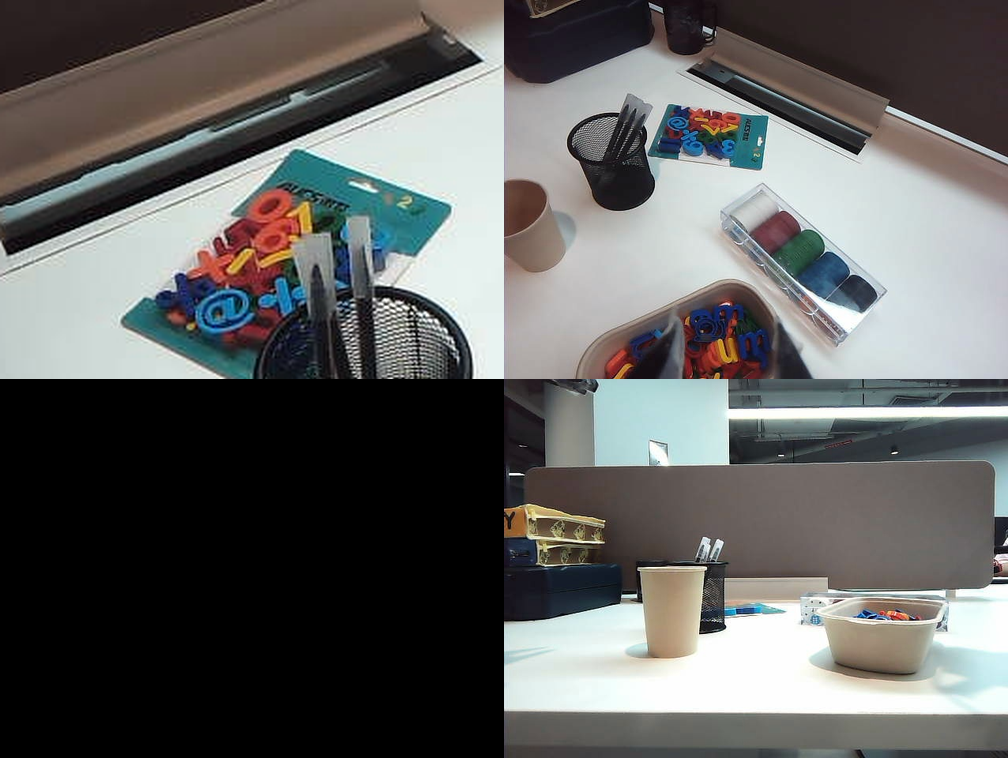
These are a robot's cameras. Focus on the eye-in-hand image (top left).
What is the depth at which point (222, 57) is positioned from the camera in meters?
0.672

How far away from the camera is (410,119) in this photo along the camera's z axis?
0.619 meters

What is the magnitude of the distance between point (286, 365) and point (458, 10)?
1.452 ft

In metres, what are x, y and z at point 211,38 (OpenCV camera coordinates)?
(-0.029, -0.111, 0.663)

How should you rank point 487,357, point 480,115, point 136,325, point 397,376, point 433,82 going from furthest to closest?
1. point 433,82
2. point 480,115
3. point 136,325
4. point 487,357
5. point 397,376

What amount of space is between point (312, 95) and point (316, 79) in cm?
2.1

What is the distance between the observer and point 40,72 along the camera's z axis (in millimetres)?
662

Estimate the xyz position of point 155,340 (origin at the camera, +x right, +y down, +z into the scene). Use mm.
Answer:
(-56, 88, 504)

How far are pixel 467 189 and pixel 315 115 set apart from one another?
14.3cm

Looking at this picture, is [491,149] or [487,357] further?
[491,149]

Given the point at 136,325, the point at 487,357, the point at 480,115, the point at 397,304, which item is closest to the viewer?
the point at 397,304

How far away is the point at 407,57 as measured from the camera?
0.680 m

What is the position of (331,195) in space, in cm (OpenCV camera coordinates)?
(5.3, 0.3, 57.1)

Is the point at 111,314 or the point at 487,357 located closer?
the point at 487,357

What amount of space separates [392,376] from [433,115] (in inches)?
10.39

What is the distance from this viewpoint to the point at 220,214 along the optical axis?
0.579 meters

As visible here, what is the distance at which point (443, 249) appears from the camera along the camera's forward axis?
515mm

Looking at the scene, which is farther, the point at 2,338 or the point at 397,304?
the point at 2,338

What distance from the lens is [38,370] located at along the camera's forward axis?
507 millimetres

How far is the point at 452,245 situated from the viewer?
515 millimetres

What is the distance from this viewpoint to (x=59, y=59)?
662 millimetres

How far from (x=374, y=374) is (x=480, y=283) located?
146 millimetres

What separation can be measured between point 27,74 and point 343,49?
0.238 meters
